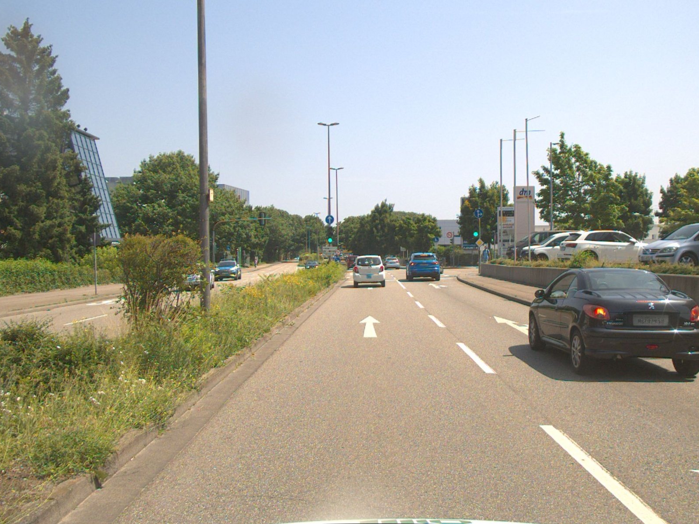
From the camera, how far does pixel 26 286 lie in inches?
1389

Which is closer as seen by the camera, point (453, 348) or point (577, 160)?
point (453, 348)

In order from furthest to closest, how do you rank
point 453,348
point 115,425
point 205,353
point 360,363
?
1. point 453,348
2. point 360,363
3. point 205,353
4. point 115,425

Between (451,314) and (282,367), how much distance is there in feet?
31.3

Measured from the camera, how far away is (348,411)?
704cm

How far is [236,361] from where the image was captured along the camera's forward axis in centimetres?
980

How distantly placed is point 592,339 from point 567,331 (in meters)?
1.18

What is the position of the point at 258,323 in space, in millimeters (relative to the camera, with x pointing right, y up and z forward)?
(-1540, -997, 12018)

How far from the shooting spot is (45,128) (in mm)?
50204

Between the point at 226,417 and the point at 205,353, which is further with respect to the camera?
the point at 205,353

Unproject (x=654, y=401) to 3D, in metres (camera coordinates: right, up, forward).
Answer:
(3.31, -1.45, 7.53)

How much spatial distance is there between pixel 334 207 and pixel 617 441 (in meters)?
43.3

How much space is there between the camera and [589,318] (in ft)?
28.8

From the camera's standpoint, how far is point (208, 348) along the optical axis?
824 centimetres

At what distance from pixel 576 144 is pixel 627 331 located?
47.0 metres

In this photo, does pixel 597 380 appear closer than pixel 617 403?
No

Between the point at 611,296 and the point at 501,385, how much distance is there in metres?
1.82

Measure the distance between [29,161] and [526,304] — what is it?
124 feet

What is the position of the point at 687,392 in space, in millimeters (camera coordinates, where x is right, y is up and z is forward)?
(3912, -1440, 8027)

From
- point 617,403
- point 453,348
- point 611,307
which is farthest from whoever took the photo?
point 453,348

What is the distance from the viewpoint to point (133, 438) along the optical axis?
16.8ft

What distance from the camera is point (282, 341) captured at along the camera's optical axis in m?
12.9

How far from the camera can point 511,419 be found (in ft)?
22.0
